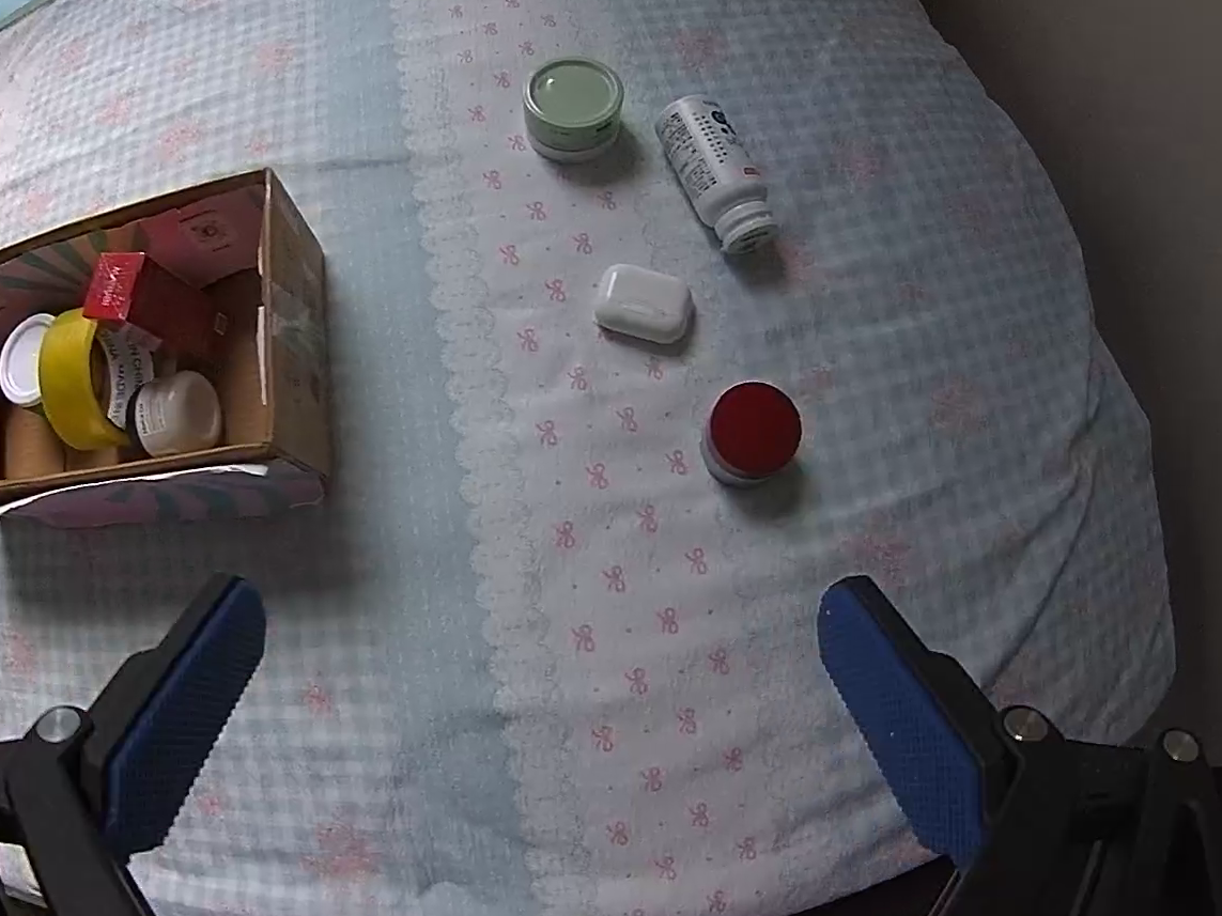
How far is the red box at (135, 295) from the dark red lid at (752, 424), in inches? 13.8 inches
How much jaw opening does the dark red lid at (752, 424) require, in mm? Around 52 millimeters, I'd say.
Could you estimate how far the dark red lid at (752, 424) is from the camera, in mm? Roughly 344 millimeters.
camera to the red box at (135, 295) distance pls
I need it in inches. Its depth is about 12.4 inches.
